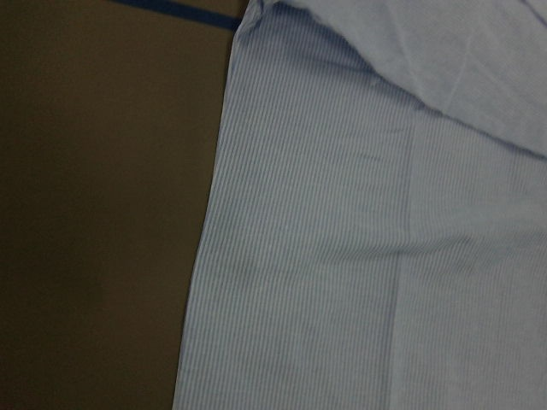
| pixel (360, 261) z-depth | 25.6 centimeters |
| pixel (419, 210) camera distance | 26.9 centimeters |
| range delta pixel (491, 137) minus pixel (175, 77) | 4.1 centimeters |
| lens-to-pixel (323, 27) distance | 26.7 centimeters |
| viewer distance to pixel (260, 284) | 24.3 centimeters |
